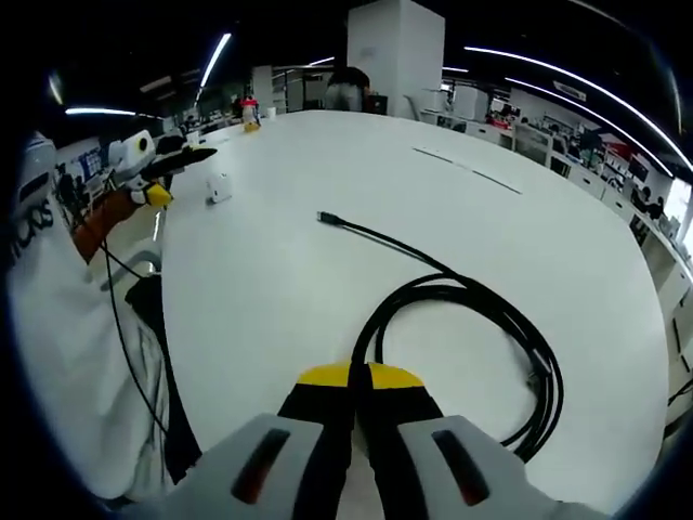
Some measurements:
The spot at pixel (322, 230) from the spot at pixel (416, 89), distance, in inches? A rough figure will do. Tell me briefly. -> Roughly 139 in in a straight line.
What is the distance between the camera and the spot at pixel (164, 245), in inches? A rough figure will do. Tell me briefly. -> It's about 9 in away.
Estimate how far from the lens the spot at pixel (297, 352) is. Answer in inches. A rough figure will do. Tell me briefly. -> Depth: 6 in.
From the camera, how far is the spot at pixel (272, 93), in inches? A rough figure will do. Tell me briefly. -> It's about 194 in away.
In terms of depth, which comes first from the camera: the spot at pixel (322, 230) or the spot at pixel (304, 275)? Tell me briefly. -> The spot at pixel (304, 275) is in front.
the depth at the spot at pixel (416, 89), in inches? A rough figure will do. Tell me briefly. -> Its depth is about 100 in.
